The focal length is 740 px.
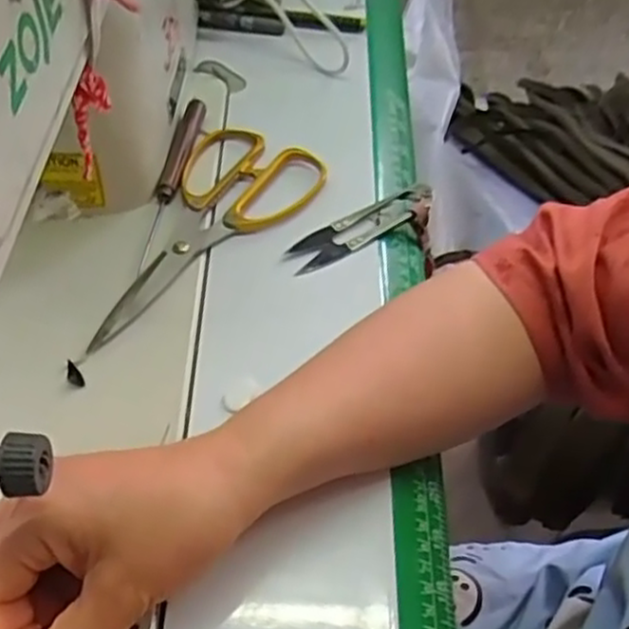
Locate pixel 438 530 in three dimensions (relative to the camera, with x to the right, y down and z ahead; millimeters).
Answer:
(59, 105, 350)

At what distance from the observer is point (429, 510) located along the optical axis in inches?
13.89

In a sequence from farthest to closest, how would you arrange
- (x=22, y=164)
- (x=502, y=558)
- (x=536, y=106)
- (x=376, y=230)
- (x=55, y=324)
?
1. (x=536, y=106)
2. (x=502, y=558)
3. (x=376, y=230)
4. (x=55, y=324)
5. (x=22, y=164)

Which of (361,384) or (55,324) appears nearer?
(361,384)

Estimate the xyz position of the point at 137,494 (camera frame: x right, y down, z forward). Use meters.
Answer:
(-0.065, 0.066, 0.263)

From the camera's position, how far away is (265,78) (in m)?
0.54

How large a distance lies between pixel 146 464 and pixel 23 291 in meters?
0.16

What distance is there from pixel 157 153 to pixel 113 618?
0.29m

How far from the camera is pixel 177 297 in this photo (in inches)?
15.96

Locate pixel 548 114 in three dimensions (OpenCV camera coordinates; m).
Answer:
(0.285, -0.240, 0.963)

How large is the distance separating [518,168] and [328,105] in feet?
1.43

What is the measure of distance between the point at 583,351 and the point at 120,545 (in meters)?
0.22

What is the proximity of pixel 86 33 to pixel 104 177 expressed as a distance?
136 millimetres

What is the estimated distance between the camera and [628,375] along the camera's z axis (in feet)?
1.10

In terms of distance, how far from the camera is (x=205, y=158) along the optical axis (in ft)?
1.61

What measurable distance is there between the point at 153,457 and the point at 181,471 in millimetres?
15

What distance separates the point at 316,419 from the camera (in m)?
0.30

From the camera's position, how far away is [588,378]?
35.0cm

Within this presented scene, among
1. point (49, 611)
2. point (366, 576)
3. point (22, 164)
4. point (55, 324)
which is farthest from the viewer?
point (55, 324)

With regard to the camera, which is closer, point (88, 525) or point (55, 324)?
point (88, 525)

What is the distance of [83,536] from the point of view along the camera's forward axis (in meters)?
0.25

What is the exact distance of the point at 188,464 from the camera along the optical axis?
277 mm

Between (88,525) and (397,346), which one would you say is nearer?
(88,525)
